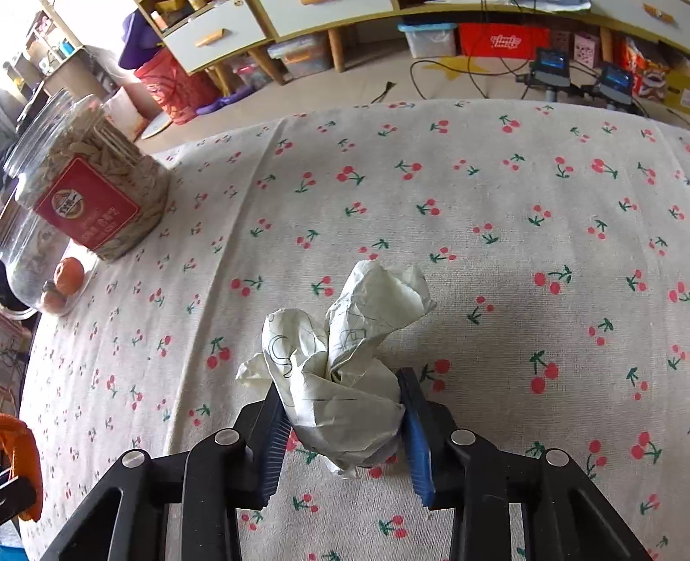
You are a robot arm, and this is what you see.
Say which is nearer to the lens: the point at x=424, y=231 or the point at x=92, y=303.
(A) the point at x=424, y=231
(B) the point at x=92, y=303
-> (A)
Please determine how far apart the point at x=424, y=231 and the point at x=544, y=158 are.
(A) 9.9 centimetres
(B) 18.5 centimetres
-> (A)
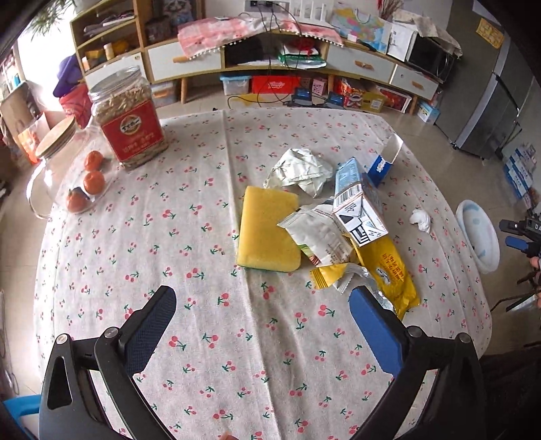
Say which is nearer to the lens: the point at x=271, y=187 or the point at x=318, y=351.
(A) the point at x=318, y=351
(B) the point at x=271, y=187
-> (A)
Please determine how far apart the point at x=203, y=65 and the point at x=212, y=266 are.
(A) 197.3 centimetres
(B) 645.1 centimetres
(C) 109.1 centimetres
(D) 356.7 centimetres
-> (C)
